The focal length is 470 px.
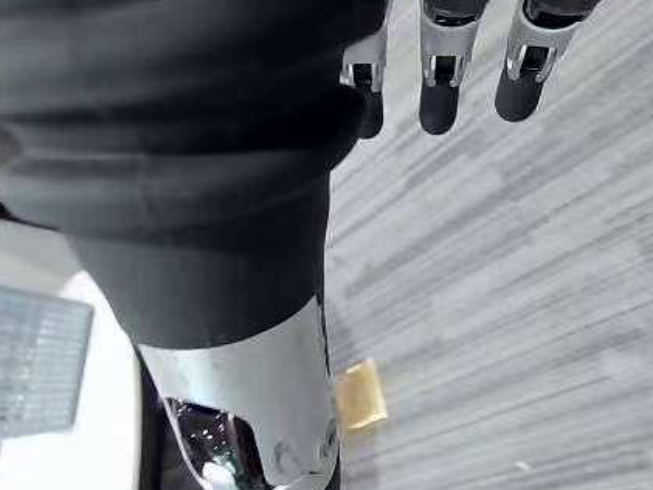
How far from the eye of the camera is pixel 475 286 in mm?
783

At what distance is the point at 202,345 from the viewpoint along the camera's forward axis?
81mm

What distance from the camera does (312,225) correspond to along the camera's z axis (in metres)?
0.072

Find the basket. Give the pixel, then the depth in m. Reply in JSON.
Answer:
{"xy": [6, 357], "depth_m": 0.944}

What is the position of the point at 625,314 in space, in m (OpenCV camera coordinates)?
(0.403, 0.093, 0.597)

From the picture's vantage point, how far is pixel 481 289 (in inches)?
30.47

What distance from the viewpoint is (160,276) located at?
67 millimetres

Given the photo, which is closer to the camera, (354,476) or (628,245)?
(628,245)

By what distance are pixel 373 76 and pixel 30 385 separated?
1032mm

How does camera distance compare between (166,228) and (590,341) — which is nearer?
(166,228)

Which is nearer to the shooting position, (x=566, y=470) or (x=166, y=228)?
(x=166, y=228)

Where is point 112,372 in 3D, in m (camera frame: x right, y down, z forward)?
(-0.378, 0.227, 0.885)

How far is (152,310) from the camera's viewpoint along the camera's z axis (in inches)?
2.93

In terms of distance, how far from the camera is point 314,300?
0.278 feet

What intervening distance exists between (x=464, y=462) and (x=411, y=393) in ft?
0.485

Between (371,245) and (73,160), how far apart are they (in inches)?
37.75

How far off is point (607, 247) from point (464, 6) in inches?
24.88

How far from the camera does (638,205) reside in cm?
61.0
